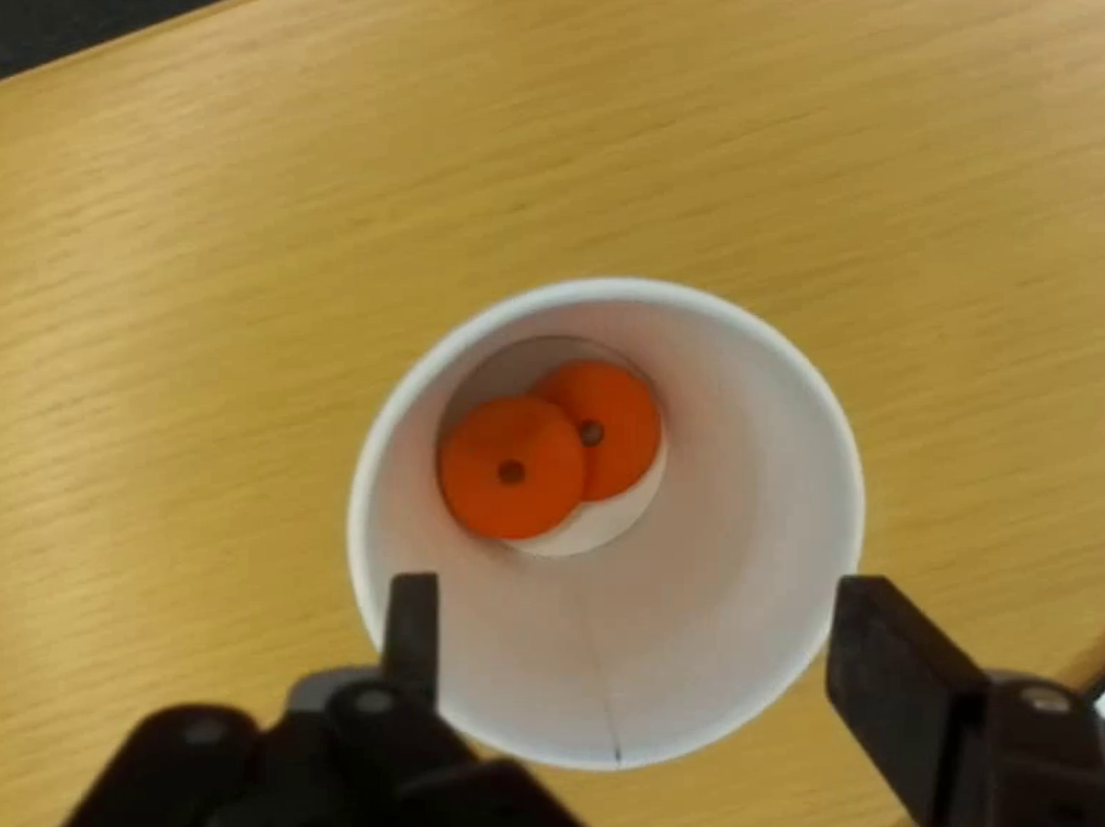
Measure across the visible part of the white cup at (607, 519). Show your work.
Physical size ≈ 8.7 cm
Endpoints: (437, 345), (780, 695)
Size in pixels = √((780 − 437)² + (695 − 345)²) = 490 px
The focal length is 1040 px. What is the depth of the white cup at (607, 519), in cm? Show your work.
Depth = focal length × physical size / size in pixels = 1040 × 8.7 / 490 = 18.5 cm
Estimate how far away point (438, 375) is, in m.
0.18
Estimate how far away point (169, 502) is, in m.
0.29
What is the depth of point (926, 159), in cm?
27.3
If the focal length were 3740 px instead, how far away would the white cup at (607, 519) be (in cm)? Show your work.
Depth = focal length × physical size / size in pixels = 3740 × 8.7 / 490 = 66.4 cm
